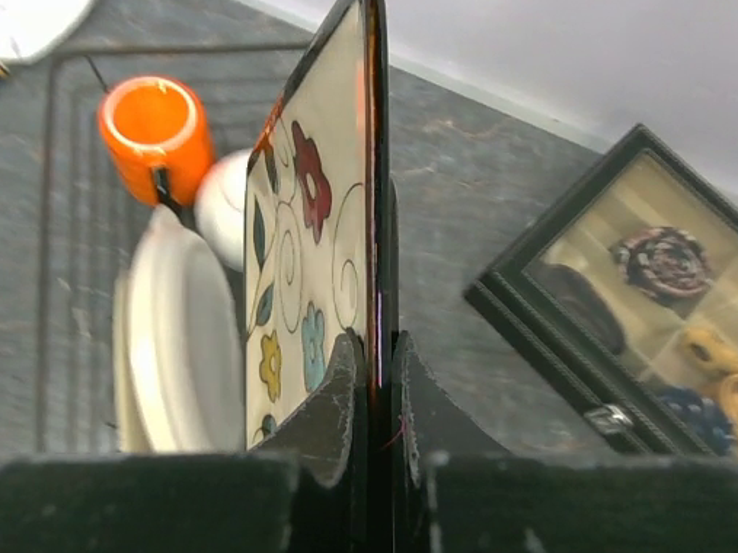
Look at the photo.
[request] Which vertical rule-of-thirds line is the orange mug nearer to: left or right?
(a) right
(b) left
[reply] (b) left
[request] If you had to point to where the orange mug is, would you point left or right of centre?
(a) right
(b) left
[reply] (b) left
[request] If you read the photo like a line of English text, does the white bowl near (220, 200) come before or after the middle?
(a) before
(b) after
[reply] (a) before
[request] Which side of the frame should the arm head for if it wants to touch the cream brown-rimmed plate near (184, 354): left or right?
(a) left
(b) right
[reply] (a) left
